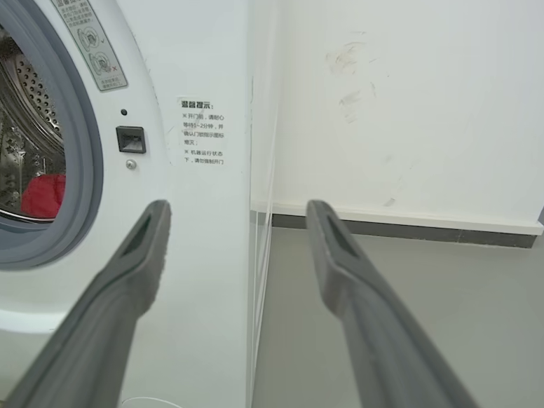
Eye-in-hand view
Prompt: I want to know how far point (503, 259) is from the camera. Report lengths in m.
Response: 0.933m

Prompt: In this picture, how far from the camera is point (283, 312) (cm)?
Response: 75.4cm

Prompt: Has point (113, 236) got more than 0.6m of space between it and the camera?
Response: No

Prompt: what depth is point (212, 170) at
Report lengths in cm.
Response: 25.7cm

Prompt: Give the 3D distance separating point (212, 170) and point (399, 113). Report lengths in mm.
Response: 686mm

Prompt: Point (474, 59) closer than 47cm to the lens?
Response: No

